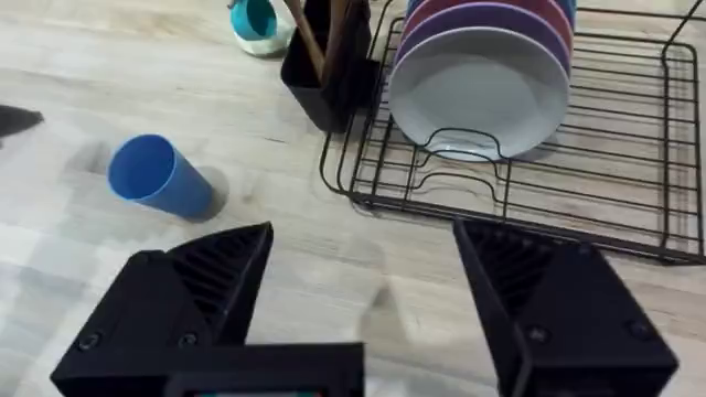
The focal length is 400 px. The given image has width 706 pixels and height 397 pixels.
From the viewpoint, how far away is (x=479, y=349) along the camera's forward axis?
0.41 meters

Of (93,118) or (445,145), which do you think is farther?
(93,118)

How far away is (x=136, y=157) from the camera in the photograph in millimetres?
447

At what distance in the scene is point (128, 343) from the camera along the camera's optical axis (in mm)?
112

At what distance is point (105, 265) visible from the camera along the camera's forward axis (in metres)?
0.50

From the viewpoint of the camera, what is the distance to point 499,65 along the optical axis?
0.39 metres

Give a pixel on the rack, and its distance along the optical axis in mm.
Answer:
(618,210), 439 mm

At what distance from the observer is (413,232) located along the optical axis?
463mm

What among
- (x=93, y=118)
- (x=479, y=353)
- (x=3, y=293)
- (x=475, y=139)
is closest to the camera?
(x=479, y=353)

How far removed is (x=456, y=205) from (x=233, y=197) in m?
0.27

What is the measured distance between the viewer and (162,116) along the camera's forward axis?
0.56 metres

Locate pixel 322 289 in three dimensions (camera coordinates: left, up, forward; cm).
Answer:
(3.9, -10.9, 45.5)

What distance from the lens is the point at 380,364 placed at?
42.1cm

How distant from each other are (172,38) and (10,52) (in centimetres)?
27.8

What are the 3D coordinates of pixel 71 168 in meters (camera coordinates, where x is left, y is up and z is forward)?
(0.394, 0.034, 0.554)

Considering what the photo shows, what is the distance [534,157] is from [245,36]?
0.39 meters

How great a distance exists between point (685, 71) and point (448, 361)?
44.4cm
